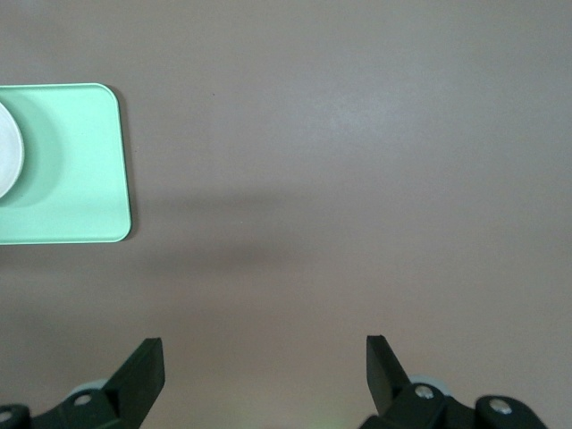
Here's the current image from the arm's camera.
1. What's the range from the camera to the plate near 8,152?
58.2 cm
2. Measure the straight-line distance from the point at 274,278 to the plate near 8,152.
50.4 cm
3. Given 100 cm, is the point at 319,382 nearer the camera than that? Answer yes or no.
yes
